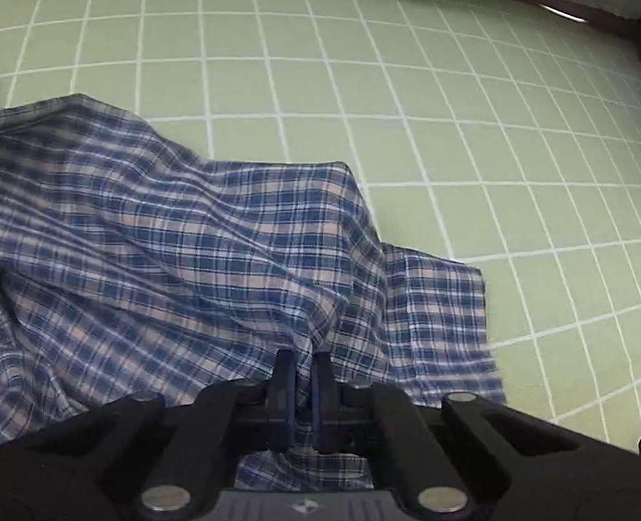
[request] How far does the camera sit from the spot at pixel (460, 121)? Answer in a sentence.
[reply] The spot at pixel (460, 121) sits 27.8 centimeters from the camera.
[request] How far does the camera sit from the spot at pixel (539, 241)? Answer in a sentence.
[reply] The spot at pixel (539, 241) sits 25.4 centimeters from the camera.
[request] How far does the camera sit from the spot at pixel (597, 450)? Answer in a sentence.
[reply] The spot at pixel (597, 450) sits 6.6 centimeters from the camera.
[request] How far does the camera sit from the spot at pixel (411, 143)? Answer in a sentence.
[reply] The spot at pixel (411, 143) sits 25.8 centimeters from the camera.
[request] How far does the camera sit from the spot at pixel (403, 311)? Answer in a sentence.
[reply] The spot at pixel (403, 311) sits 19.9 centimeters from the camera.
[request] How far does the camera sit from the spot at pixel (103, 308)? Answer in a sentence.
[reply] The spot at pixel (103, 308) sits 16.1 centimeters from the camera.
